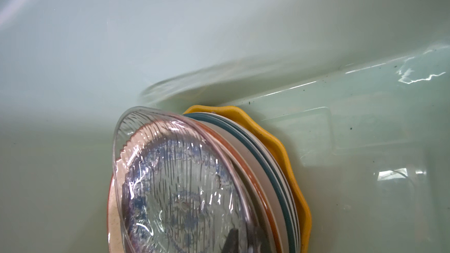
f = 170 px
1. Does the gripper's pointing line miss the teal-rimmed plate near (264,162) by more than 0.013 m?
(A) Yes
(B) No
A
2. Which way should someone move the yellow scalloped plate near (304,218) so it appears centred left-to-right in the photo, with the camera unchanged?
(A) left
(B) right
A
3. Looking from the yellow scalloped plate near (304,218) in the image, is the teal-rimmed plate near (264,162) up or down?
(A) down
(B) up
B
4. Is the gripper's fingertip position past the yellow scalloped plate near (304,218) after moving 0.04 m forward?
(A) Yes
(B) No
A
